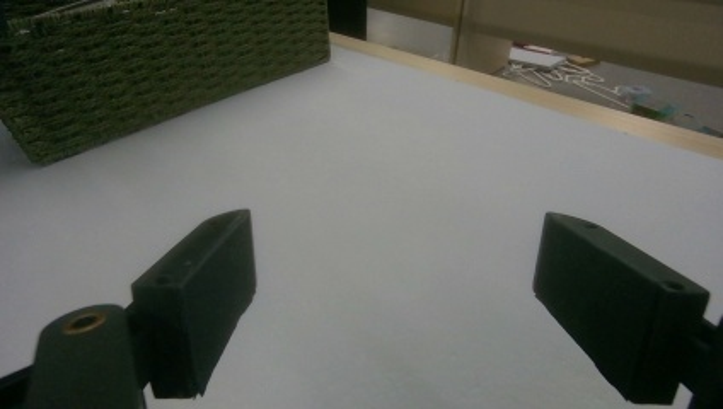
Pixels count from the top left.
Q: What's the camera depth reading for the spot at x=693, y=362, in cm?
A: 6.7 cm
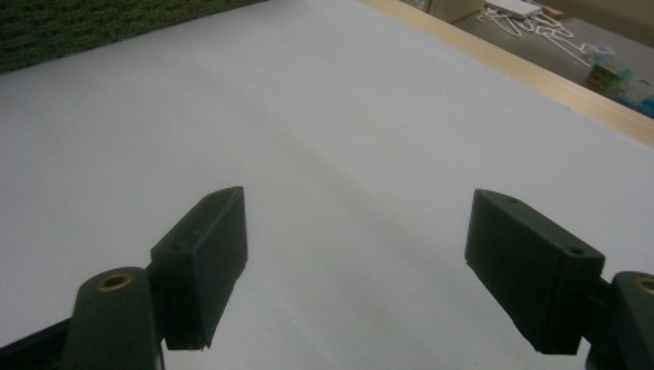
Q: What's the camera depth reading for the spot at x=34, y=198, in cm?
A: 24.1 cm
